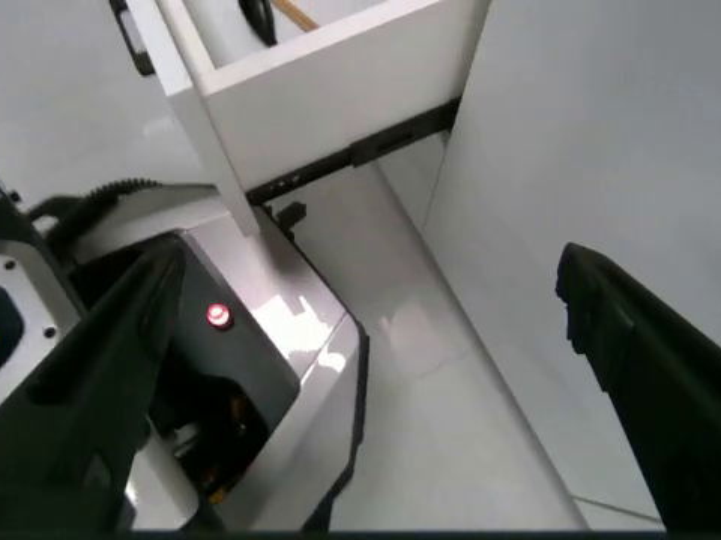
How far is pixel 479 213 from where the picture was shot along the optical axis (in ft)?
1.626

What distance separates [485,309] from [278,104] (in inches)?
14.06

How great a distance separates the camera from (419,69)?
15.38 inches

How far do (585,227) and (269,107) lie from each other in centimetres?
23.6

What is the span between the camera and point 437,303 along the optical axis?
0.772m

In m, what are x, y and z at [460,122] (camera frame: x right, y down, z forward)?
(0.090, -0.134, 0.451)

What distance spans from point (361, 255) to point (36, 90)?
0.703 meters

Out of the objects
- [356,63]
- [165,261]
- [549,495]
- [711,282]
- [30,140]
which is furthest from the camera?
[30,140]

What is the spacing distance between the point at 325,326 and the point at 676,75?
1.182 ft

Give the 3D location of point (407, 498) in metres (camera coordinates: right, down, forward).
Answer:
(0.067, 0.323, 0.697)

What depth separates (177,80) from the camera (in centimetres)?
28.8

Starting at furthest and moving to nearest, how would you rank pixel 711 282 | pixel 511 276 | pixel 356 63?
pixel 511 276 → pixel 356 63 → pixel 711 282

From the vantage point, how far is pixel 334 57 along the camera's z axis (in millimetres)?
336

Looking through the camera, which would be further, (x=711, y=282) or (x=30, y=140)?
(x=30, y=140)

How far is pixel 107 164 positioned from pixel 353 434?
0.644 m

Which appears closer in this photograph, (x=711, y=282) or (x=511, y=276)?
(x=711, y=282)

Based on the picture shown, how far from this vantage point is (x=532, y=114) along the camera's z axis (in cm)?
34.5

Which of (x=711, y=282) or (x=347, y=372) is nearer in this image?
(x=711, y=282)

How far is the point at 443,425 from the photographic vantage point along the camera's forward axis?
72.4 cm

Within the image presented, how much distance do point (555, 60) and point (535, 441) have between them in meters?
0.565

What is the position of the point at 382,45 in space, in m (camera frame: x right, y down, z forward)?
(0.015, -0.157, 0.346)

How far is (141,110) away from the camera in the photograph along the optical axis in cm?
87.9

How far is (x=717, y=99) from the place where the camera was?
21.5cm
